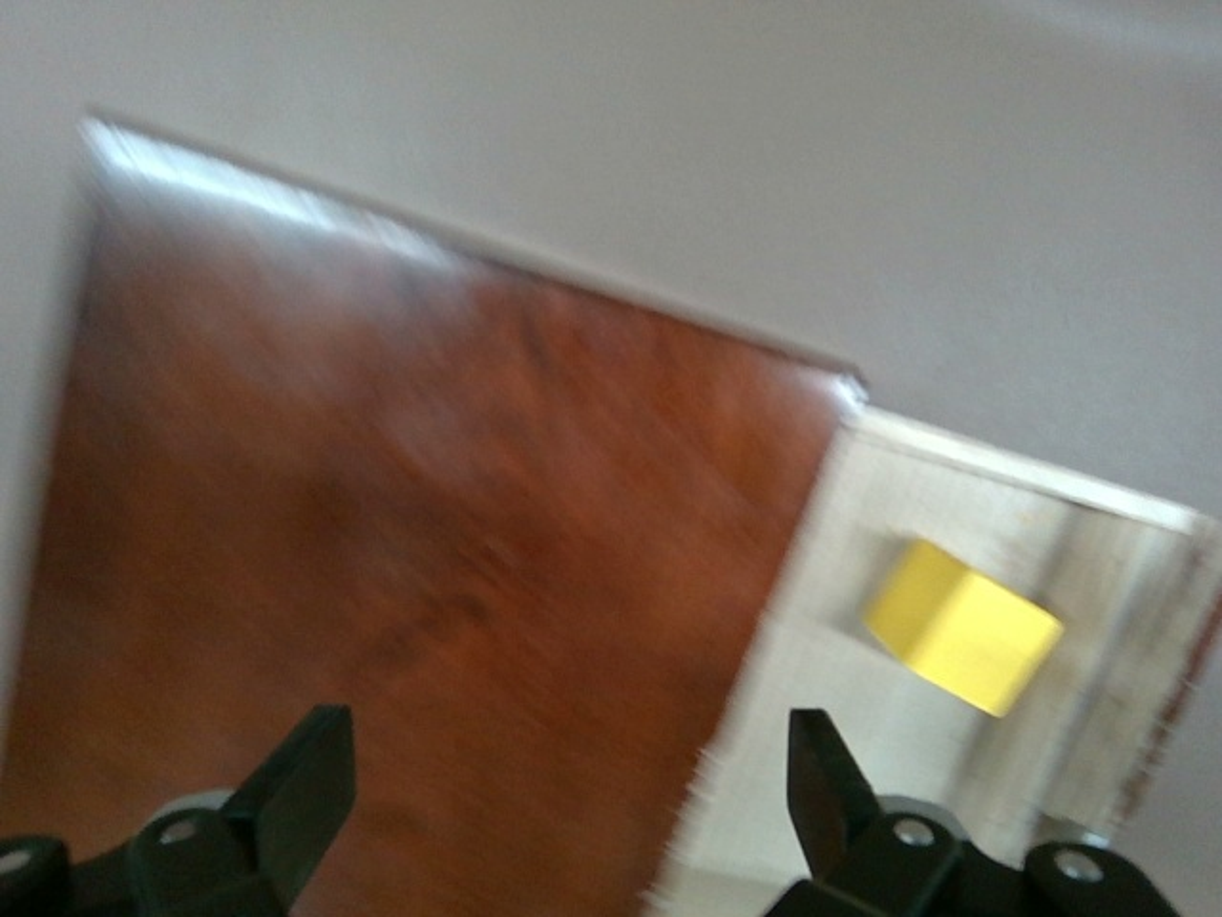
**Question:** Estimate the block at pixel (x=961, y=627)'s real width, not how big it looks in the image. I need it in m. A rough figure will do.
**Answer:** Maybe 0.05 meters.

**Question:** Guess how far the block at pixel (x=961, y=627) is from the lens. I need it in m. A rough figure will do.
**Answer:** The camera is 0.31 meters from the block at pixel (x=961, y=627).

